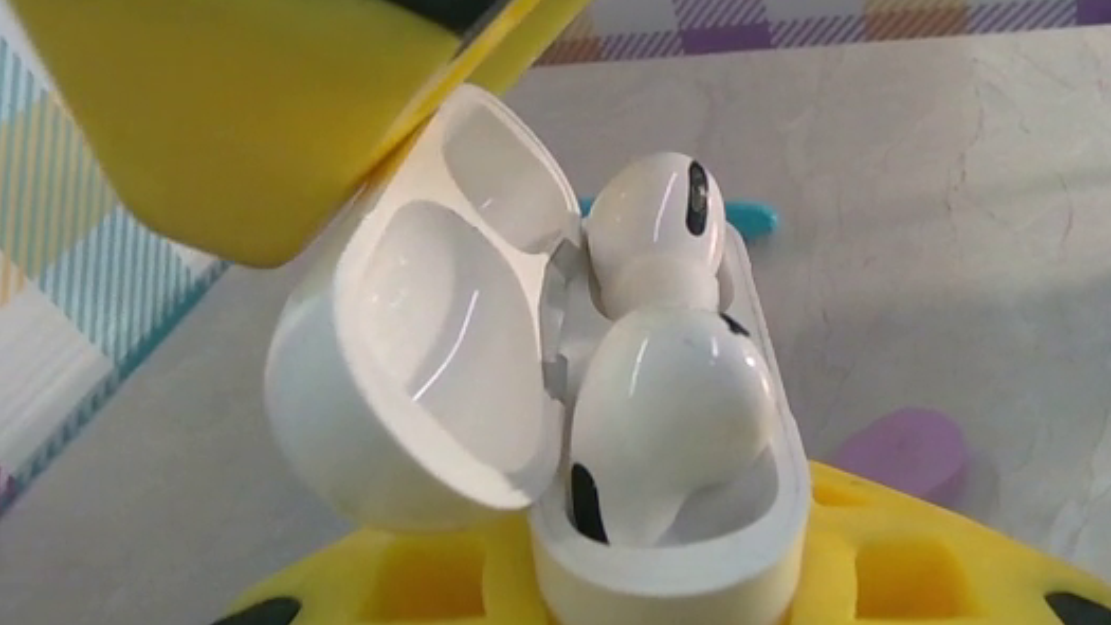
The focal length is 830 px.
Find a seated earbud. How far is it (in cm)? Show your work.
Pixel: (671, 416)
Edges: (670, 310), (670, 524)
Size in pixels = 524 - 310 = 214 px
Physical size: about 1.6 cm
Depth = focal length * physical size / size in pixels = 830 * 1.6 / 214 = 6.2 cm
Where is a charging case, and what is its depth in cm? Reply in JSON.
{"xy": [443, 325], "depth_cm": 6.3}
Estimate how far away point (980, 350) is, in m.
0.416
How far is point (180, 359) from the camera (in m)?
0.561
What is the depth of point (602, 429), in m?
0.061
